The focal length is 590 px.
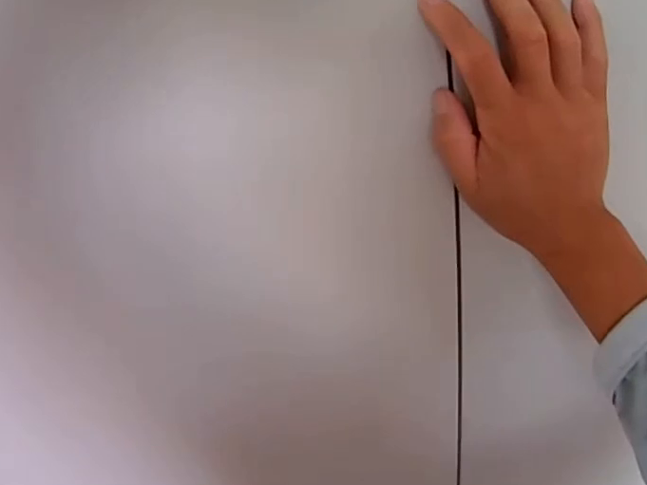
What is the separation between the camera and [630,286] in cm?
30.3

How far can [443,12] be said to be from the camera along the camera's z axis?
0.967 feet

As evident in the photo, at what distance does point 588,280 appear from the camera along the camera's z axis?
313mm

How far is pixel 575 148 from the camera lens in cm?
31.1

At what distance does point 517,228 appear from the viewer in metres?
0.333

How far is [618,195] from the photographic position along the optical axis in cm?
33.8

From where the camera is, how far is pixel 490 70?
294 millimetres
